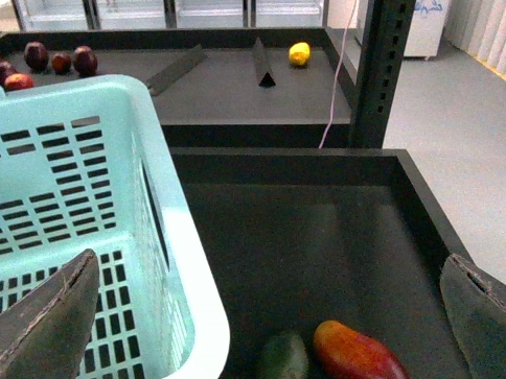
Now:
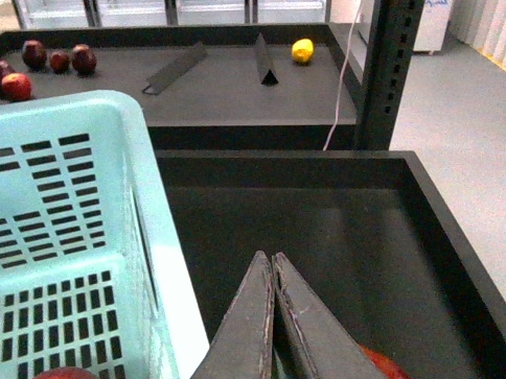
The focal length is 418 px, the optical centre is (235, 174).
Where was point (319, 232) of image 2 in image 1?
[314, 226]
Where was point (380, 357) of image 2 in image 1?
[370, 341]
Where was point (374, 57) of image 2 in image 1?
[368, 59]
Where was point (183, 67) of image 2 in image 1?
[182, 69]
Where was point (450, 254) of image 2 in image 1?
[438, 246]
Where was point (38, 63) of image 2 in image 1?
[40, 64]
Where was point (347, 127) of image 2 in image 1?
[341, 126]
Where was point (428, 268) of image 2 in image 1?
[418, 261]
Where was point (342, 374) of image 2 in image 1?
on the gripper
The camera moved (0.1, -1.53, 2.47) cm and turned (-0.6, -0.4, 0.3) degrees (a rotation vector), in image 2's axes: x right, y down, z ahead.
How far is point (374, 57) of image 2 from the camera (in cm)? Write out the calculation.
Match in image 1: (368, 59)
Lens distortion: small
With the camera's turn undone = (368, 59) rotated by (0.6, 0.4, -0.3) degrees = (371, 53)
Parallax in y = 53 - 57 = -4 px, too small to triangulate
Depth by eye ≈ 71.7 cm
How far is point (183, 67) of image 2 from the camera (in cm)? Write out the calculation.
Match in image 1: (182, 69)
Lens distortion: small
With the camera's turn undone = (182, 69) rotated by (0.6, 0.4, -0.3) degrees = (184, 65)
Parallax in y = 65 - 67 = -2 px, too small to triangulate
Depth by eye ≈ 129.2 cm
